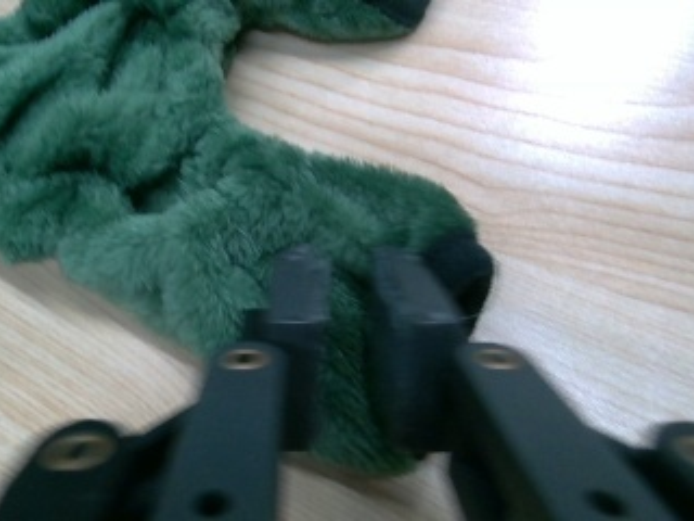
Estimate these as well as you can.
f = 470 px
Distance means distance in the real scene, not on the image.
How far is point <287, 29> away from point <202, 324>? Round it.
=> Straight line: 12cm.
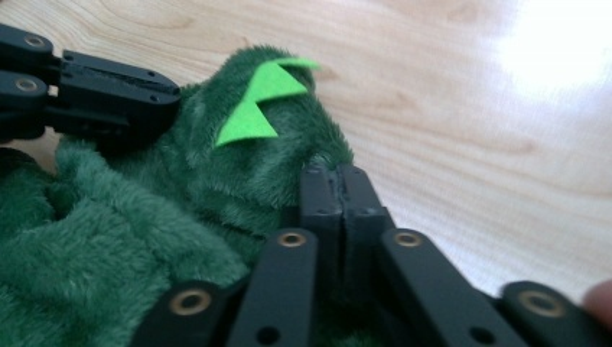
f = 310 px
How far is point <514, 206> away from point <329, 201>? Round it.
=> Straight line: 7cm.
